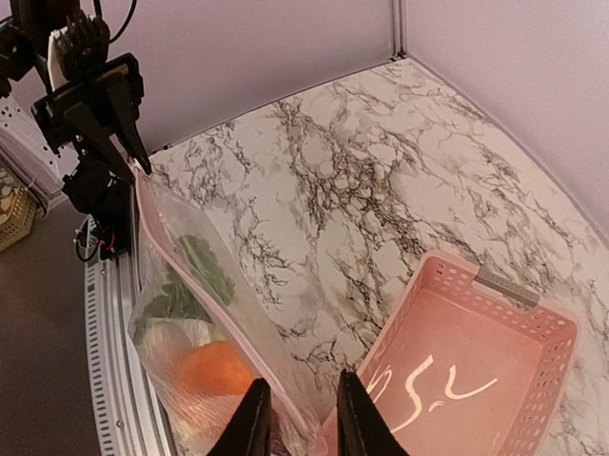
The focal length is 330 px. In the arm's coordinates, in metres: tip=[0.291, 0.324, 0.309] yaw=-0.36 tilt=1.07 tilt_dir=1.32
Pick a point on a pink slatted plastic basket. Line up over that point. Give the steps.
Pink slatted plastic basket: at (463, 370)
Where the gripper would land: (350, 413)
Error right in the image ≈ 0.141 m
Error up in the image ≈ 0.033 m
Image right, in the arm's axes = (cos(yaw), sin(yaw)) = (cos(-0.36), sin(-0.36)) = (0.936, -0.352)
Image up, in the arm's axes = (-sin(yaw), cos(yaw)) = (0.352, 0.936)
Move = error right × image right + error up × image up = 0.141 × (0.936, -0.352) + 0.033 × (0.352, 0.936) = (0.144, -0.019) m
Goal = tip + move = (0.291, 0.324) + (0.144, -0.019) = (0.435, 0.305) m
Length of the move = √(0.144² + (-0.019)²) = 0.145 m
Lined up before the move (within 0.02 m)? 0.145 ≥ 0.02, so no
